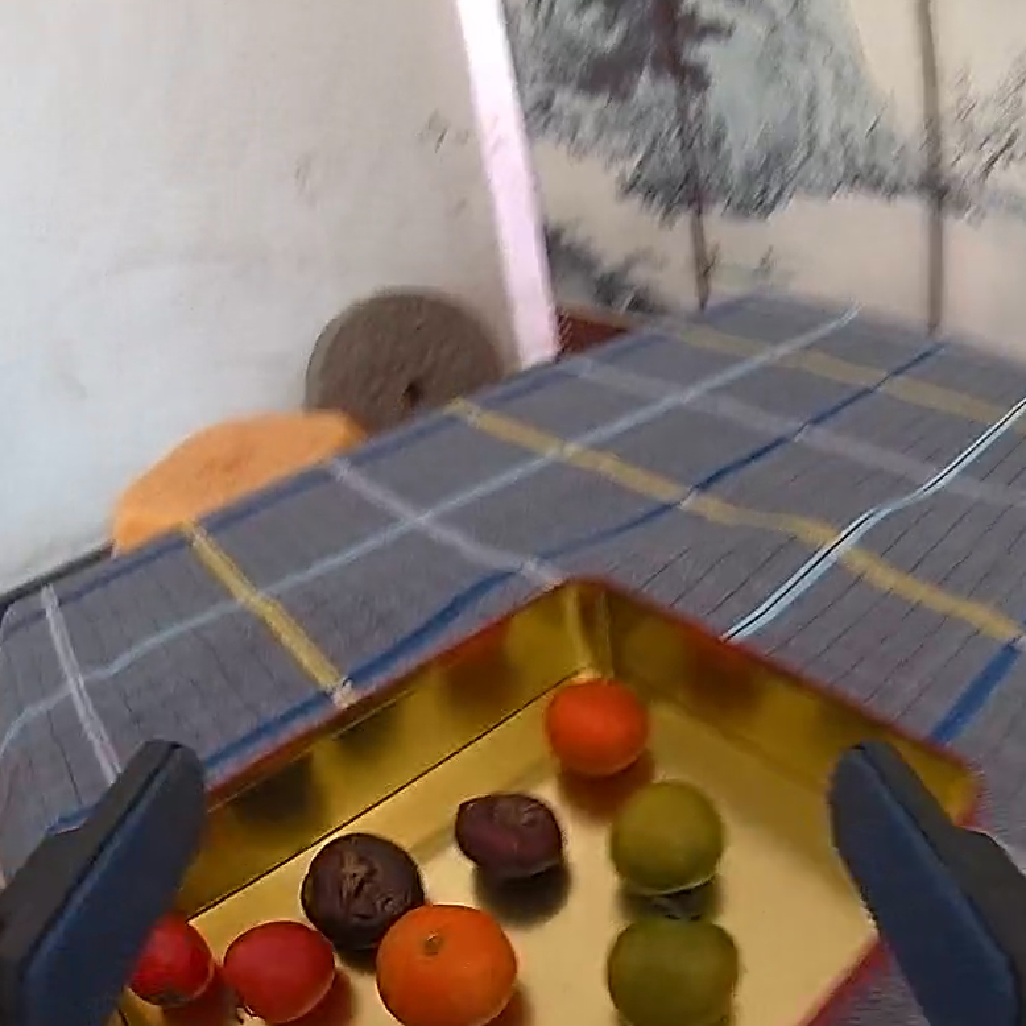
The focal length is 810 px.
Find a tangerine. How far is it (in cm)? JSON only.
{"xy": [591, 720], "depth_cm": 27.3}
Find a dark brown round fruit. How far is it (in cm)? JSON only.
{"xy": [511, 834], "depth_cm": 23.9}
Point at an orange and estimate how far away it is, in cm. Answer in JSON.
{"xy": [445, 964], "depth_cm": 19.6}
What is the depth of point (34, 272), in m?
1.318
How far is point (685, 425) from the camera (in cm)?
52.7
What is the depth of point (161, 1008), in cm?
21.4
